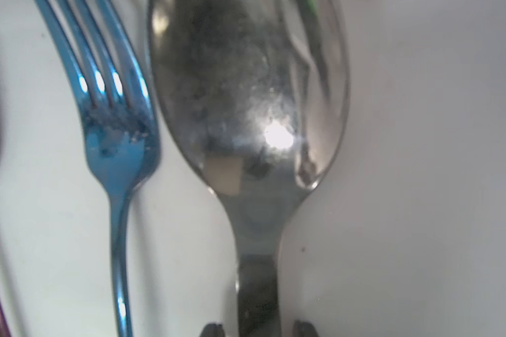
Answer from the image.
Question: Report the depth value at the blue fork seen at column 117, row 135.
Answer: ~8.2 centimetres

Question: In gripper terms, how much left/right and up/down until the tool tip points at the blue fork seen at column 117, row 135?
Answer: Left by 3.7 centimetres, up by 5.0 centimetres

